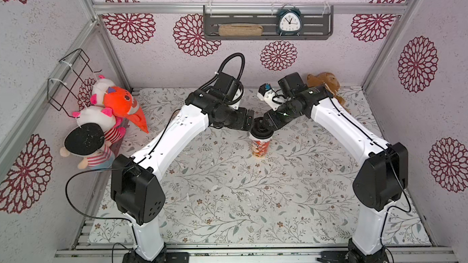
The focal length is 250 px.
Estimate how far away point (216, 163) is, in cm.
98.4
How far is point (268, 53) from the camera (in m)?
1.144
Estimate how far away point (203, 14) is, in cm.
92.0
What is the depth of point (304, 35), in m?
0.959
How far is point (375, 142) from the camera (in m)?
0.519
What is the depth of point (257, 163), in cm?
98.2
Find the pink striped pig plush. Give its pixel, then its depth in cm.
(117, 133), 96.9 cm
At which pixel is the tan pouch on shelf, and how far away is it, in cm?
(229, 29), 89.9 cm
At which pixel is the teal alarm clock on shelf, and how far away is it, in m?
(289, 19), 0.914 m
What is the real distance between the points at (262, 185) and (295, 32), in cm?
58.0
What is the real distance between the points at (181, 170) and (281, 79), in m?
0.524
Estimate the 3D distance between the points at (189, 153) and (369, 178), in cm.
68.6
